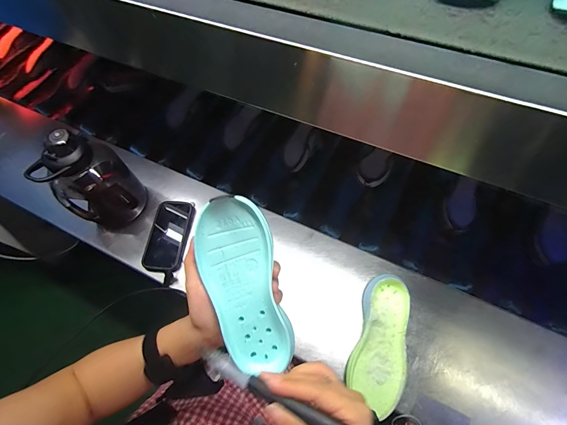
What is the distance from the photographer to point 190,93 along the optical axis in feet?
2.756

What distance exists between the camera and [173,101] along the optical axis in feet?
2.819

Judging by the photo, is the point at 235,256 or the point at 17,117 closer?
the point at 235,256

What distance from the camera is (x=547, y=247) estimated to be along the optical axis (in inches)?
23.95

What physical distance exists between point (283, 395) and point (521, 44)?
0.357m

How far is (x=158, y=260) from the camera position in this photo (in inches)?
24.91

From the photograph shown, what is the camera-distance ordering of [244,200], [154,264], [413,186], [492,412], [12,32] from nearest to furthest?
[244,200]
[492,412]
[154,264]
[413,186]
[12,32]

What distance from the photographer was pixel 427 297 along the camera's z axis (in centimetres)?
56.4

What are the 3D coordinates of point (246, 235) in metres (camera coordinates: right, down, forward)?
(-0.039, 0.024, 0.315)

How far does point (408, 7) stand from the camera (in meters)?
0.293

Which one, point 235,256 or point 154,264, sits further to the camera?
point 154,264

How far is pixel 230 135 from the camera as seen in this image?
82.5 centimetres

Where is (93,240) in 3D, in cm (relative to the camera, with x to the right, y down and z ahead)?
(-42.4, 6.4, 67.3)

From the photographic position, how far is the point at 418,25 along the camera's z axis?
0.278 m

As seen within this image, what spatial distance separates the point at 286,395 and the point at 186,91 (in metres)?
0.821

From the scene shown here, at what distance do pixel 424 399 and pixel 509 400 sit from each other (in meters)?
0.137

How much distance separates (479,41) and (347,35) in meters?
0.116

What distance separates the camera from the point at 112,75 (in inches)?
36.62

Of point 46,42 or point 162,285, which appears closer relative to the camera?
point 162,285

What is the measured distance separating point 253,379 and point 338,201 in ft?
1.792

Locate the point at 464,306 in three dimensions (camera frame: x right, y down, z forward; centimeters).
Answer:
(33.5, 17.4, 55.7)

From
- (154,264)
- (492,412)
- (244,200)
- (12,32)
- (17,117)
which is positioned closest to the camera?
(244,200)

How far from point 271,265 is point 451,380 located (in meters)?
0.419
